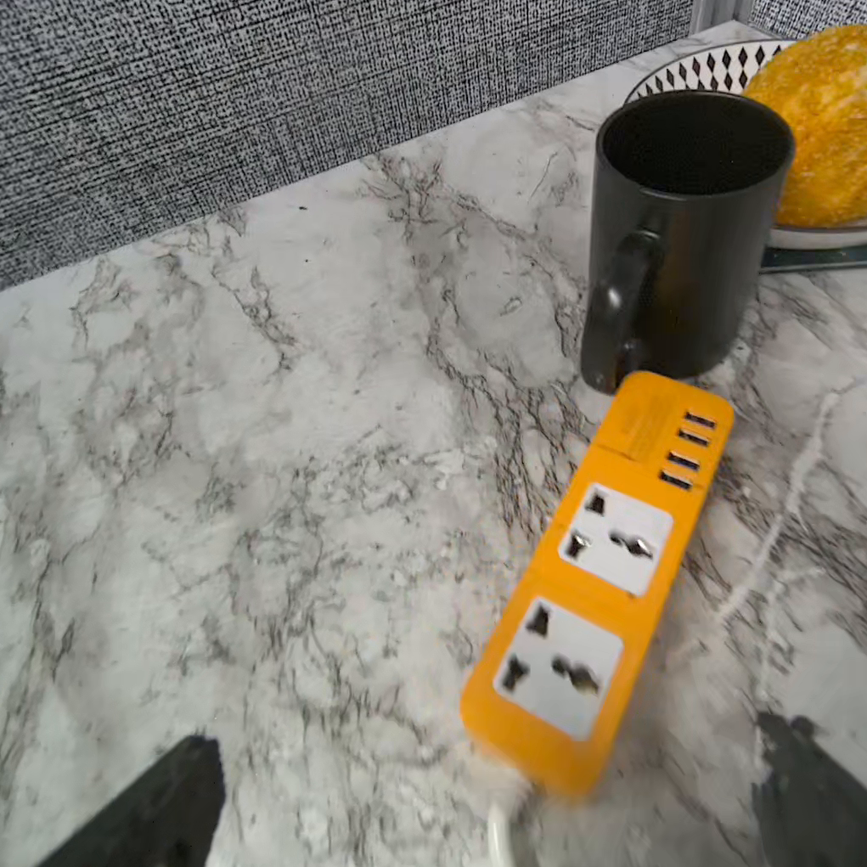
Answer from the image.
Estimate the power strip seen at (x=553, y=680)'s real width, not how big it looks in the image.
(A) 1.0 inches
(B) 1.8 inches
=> B
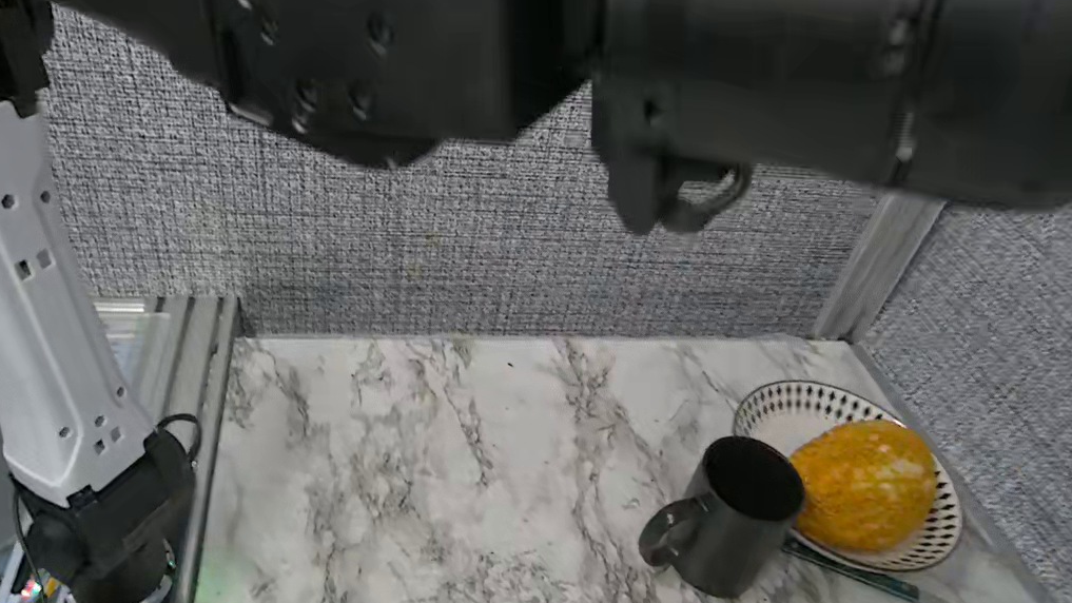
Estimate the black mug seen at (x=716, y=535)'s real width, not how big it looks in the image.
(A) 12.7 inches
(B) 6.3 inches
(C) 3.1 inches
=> C
